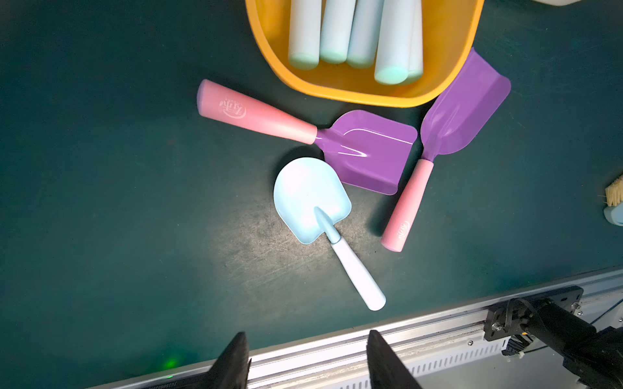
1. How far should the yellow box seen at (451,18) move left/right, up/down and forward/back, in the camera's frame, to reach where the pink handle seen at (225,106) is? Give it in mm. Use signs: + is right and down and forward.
[-180, 66, -1]
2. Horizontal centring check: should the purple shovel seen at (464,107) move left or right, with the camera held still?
left
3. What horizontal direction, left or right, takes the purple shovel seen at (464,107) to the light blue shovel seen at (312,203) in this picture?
left
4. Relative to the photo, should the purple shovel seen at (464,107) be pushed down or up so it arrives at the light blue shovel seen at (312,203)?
down
